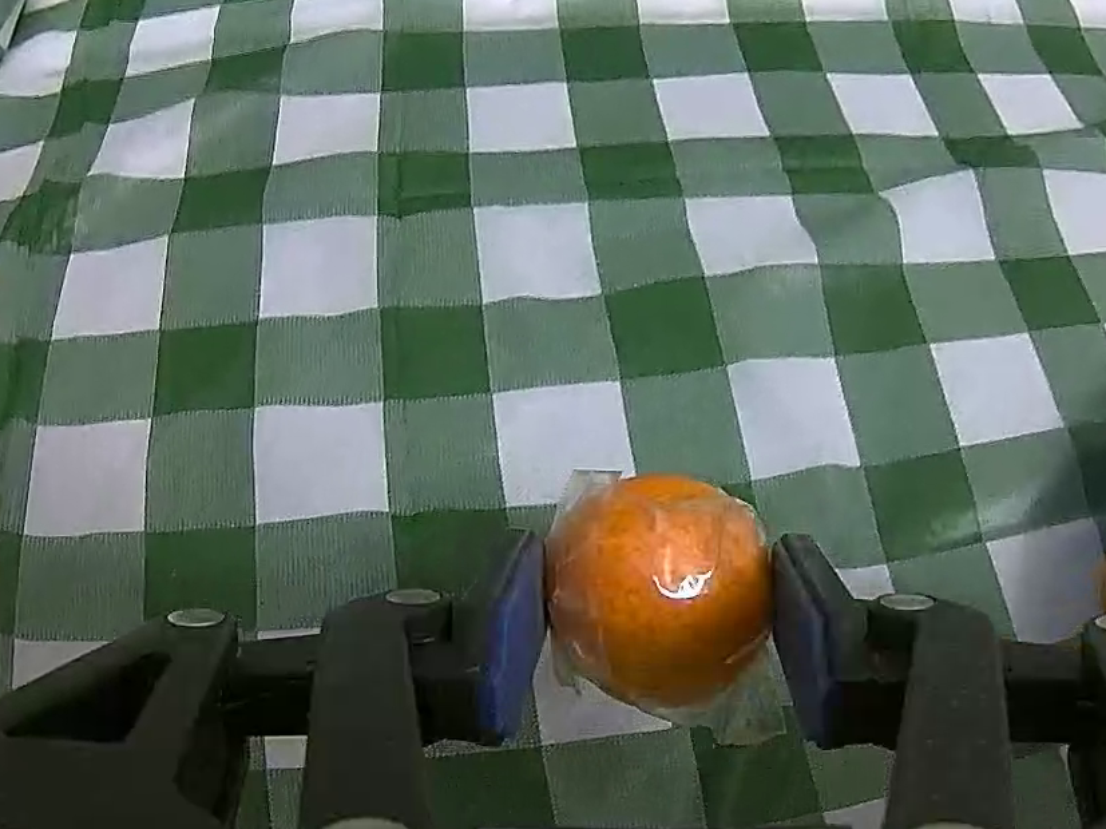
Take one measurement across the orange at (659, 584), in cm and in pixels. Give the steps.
Actual size ≈ 3.4 cm
Endpoints: (659, 475), (659, 706)
Apparent size = 706 - 475 = 231 px
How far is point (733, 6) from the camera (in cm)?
34.2
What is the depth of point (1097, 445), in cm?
25.4
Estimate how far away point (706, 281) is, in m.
0.27
